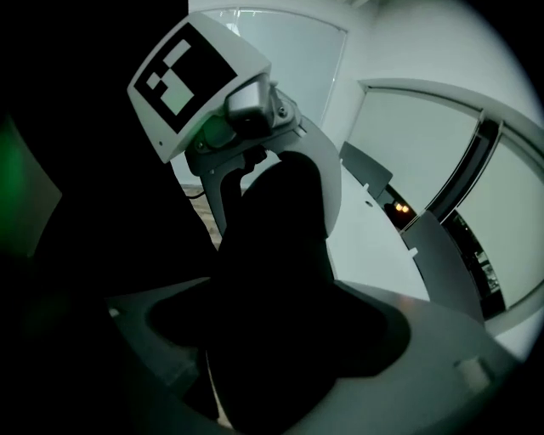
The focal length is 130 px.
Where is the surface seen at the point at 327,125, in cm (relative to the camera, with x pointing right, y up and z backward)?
(70.5, 114.4, -135.9)

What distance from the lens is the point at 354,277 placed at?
0.431 metres

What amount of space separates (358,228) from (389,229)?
30.6cm

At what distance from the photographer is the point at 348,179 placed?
41.27 inches

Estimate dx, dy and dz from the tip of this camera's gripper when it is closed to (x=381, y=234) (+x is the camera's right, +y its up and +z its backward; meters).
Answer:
(0.658, -0.061, -0.519)

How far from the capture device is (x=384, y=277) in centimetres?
43.8

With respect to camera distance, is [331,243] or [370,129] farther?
[370,129]

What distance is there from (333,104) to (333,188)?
1807 millimetres

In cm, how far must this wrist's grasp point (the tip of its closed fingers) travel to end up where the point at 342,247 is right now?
53.7

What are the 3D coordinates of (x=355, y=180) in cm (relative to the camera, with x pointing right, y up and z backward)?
(79.9, 33.1, -107.8)

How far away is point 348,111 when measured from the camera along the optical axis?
3.931 feet

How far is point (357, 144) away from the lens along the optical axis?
1270mm

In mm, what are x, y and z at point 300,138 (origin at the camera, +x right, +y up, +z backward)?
(25, 67, -101)

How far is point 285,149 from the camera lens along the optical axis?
105mm

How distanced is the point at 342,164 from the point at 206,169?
5.180 ft

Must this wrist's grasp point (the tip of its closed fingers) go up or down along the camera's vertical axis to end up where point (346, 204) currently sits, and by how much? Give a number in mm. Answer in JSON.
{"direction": "up", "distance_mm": 122}

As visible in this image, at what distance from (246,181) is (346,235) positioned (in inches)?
65.40

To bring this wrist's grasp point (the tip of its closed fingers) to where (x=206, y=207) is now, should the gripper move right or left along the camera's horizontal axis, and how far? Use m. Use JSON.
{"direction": "left", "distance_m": 0.846}

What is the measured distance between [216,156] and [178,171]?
2.238 meters

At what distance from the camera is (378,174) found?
824 mm

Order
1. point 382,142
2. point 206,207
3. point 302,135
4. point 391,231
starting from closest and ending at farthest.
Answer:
point 302,135 → point 391,231 → point 382,142 → point 206,207

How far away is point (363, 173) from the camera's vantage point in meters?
1.000

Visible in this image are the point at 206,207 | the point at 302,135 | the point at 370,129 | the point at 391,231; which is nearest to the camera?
the point at 302,135

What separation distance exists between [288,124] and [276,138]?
0.016 meters

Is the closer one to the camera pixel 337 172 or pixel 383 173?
pixel 337 172

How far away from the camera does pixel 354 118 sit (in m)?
1.237

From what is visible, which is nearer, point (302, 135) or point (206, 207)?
point (302, 135)
